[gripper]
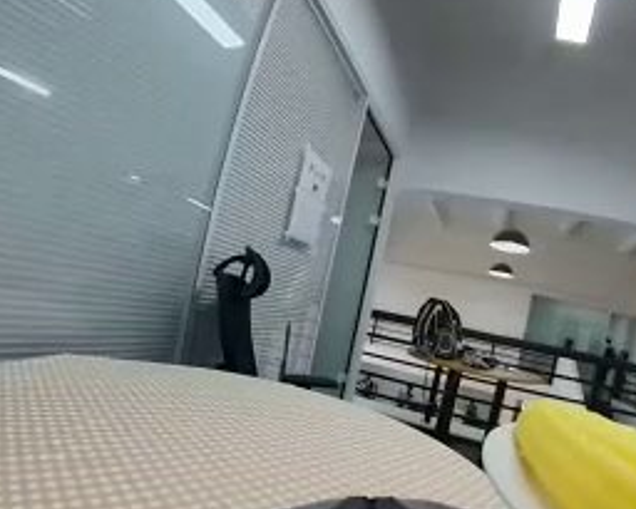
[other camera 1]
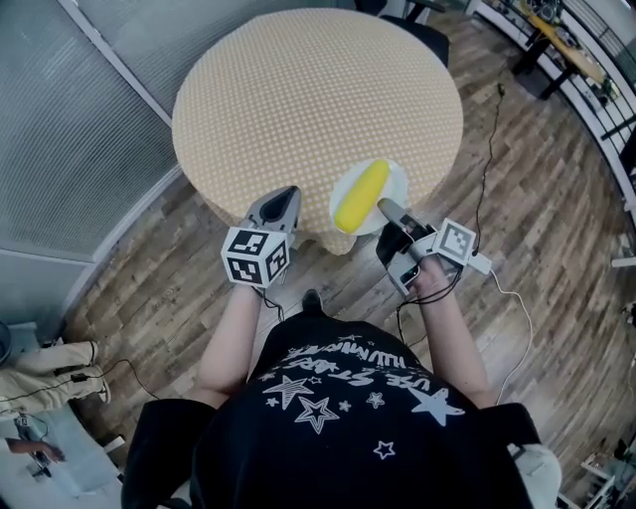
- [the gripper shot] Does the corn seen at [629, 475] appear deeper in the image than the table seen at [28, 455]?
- no
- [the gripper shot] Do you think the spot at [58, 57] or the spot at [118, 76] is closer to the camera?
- The spot at [58, 57] is closer.
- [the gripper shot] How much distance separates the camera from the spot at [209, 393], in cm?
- The depth is 75.2 centimetres.
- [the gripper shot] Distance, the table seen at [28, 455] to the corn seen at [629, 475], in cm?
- That's roughly 55.7 centimetres.
